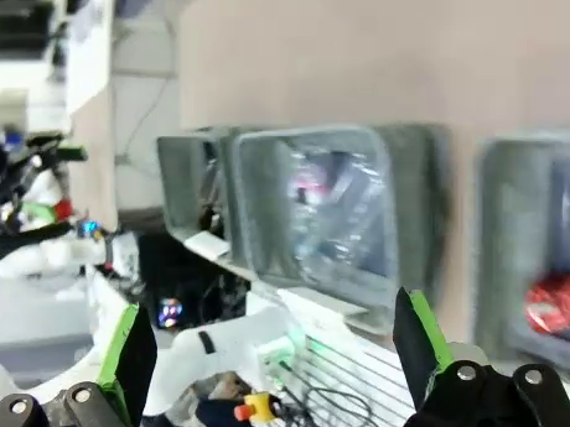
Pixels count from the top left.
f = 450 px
**What's the depth to point (305, 417)? Report lengths in inches.**
37.3 inches

**Camera distance of point (27, 10)? Report lengths in inches.**
178.1 inches

**how far is point (452, 392) from point (331, 295) in real life
Report lengths in inches.**
20.3 inches

